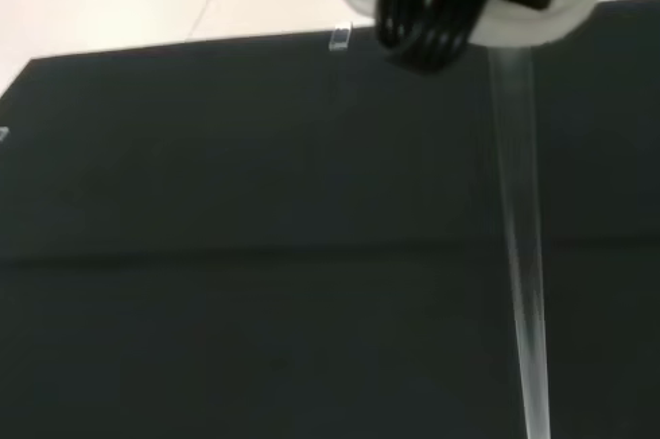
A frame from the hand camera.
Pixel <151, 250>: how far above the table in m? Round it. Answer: 0.00m.
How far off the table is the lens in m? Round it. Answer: 0.37m.
